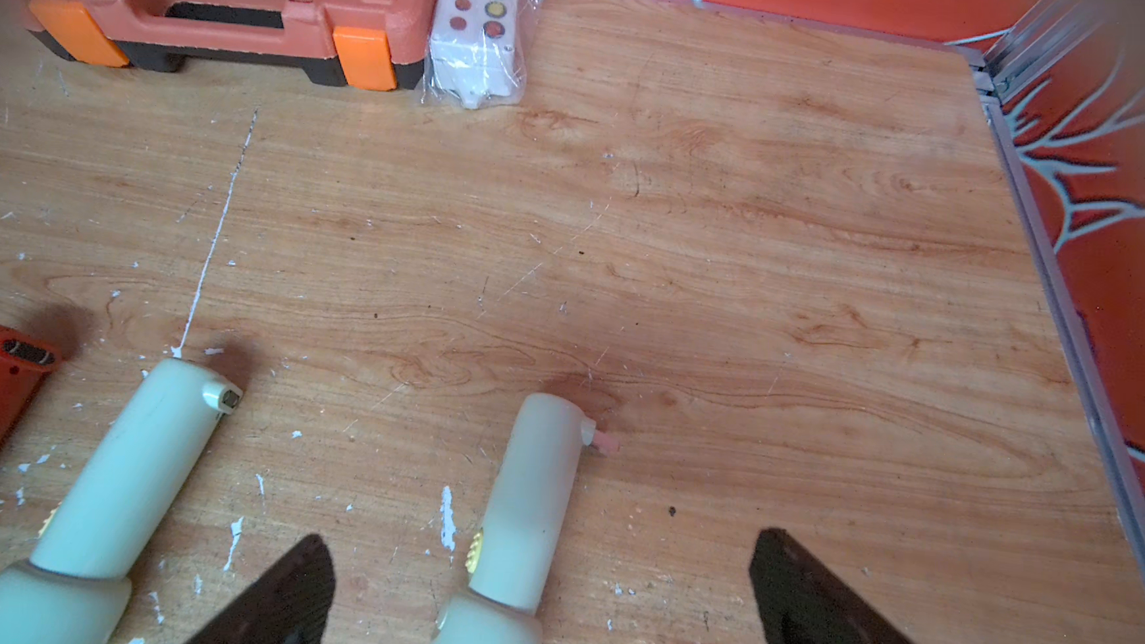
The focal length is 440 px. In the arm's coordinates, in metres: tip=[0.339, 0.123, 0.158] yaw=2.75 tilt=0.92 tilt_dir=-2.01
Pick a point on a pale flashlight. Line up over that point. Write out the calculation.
Pale flashlight: at (528, 498)
Going straight down, the gripper lands at: (528, 545)
Gap right in the picture: about 0.000 m
Gap up in the picture: about 0.018 m
Picture right, in the arm's axes = (cos(yaw), sin(yaw)) = (cos(2.75), sin(2.75)) = (-0.924, 0.382)
Picture up, in the arm's axes = (-sin(yaw), cos(yaw)) = (-0.382, -0.924)
Move = gap right * picture right + gap up * picture up = 0.000 * (-0.924, 0.382) + 0.018 * (-0.382, -0.924) = (-0.007, -0.017) m
Target = tip + move = (0.339, 0.123) + (-0.007, -0.017) = (0.332, 0.106) m
Distance to move = sqrt((-0.007)^2 + (-0.017)^2) = 0.018 m
Lined up to begin with (within 0.02 m)? 0.018 < 0.02, so yes
